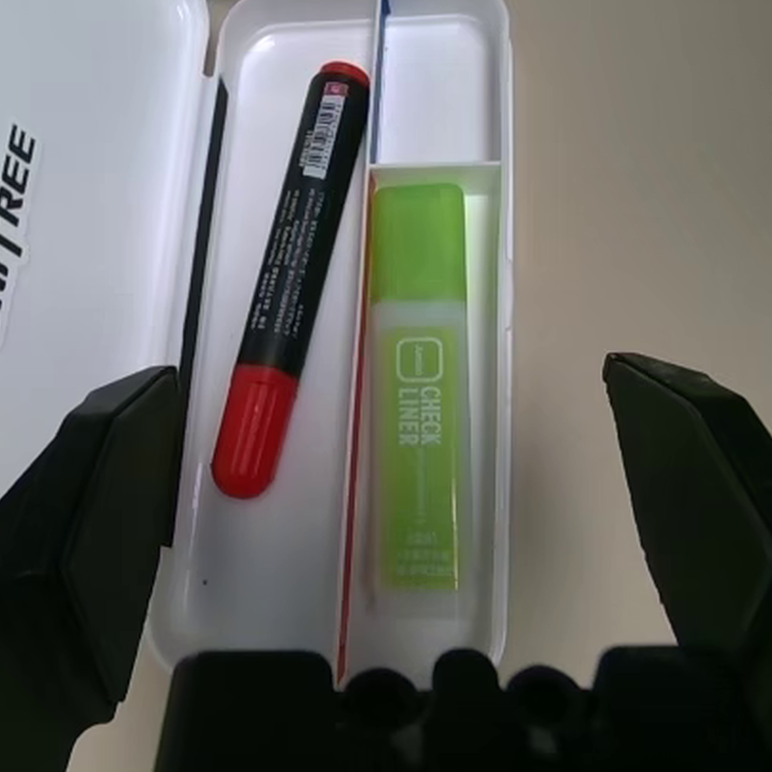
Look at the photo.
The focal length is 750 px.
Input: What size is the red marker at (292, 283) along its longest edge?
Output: ~12.6 cm.
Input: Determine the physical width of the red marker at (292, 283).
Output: ~1.7 cm.
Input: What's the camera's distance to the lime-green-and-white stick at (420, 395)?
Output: ~19.0 cm.
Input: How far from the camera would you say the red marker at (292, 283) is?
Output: ~20.0 cm.
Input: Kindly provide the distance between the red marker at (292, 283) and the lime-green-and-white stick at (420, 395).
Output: ~4.5 cm.
